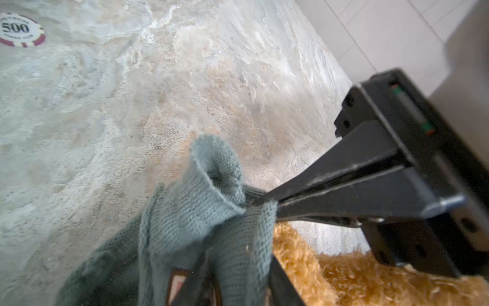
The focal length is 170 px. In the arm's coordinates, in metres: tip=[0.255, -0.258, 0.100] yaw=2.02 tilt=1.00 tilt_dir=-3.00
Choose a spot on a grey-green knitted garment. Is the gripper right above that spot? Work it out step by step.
Grey-green knitted garment: pixel (197, 215)
Where the gripper would land: (234, 261)
Offset right in the image ≈ -0.023 m
Offset up in the image ≈ 0.021 m
Image right, in the arm's axes = (cos(yaw), sin(yaw)) = (cos(2.02), sin(2.02)) = (-0.434, 0.901)
Image up, in the arm's axes = (-sin(yaw), cos(yaw)) = (-0.901, -0.434)
Move = offset right · image right + offset up · image up = -0.023 · (-0.434, 0.901) + 0.021 · (-0.901, -0.434) = (-0.009, -0.030) m
New position = tip + move = (0.255, -0.258) + (-0.009, -0.030) = (0.246, -0.288) m
Distance to move = √((-0.009)² + (-0.030)²) = 0.031 m
Lined up (within 0.02 m)? 0.031 ≥ 0.02, so no
